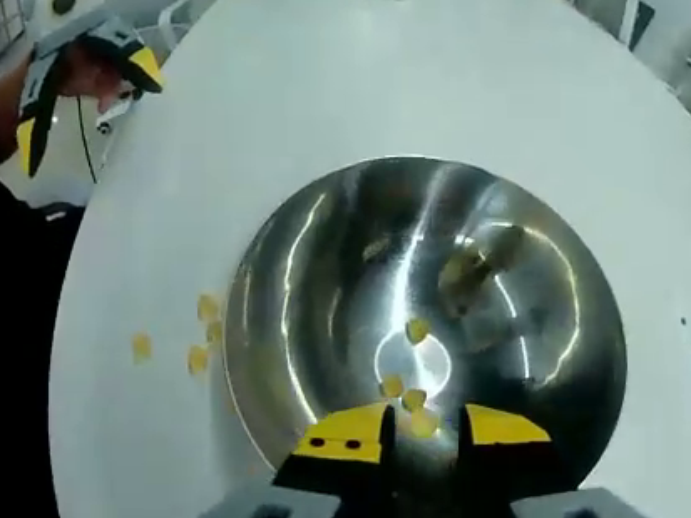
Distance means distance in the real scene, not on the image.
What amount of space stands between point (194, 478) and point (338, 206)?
192 millimetres

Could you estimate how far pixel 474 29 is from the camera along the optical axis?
0.535m

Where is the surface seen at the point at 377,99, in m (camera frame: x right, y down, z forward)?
(0.030, -0.180, 0.371)

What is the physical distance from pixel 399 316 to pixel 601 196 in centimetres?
30.0

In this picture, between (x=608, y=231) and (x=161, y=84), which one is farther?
(x=608, y=231)

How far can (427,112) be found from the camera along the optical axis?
0.366 m

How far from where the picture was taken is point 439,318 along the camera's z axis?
205 mm

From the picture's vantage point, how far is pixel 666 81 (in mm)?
1466

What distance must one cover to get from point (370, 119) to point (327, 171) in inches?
3.55

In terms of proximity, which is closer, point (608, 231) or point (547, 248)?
point (547, 248)

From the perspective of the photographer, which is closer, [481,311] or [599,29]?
[481,311]

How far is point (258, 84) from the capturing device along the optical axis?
1.225ft

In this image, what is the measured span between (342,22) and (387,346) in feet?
1.710

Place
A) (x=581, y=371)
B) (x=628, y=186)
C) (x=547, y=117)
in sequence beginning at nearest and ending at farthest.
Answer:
(x=581, y=371), (x=628, y=186), (x=547, y=117)

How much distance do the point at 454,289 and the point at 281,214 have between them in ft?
0.352

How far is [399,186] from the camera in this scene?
0.642 ft

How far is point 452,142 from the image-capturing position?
1.116 ft

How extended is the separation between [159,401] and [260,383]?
11.8 cm

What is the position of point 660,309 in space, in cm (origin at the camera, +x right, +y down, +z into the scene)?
(30.8, 5.9, 24.7)

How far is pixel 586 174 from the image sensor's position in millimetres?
337

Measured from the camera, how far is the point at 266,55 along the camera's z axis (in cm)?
41.1

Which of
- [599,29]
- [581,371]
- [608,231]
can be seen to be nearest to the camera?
[581,371]

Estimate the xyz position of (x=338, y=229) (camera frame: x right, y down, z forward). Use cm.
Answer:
(-0.4, -1.5, 18.7)
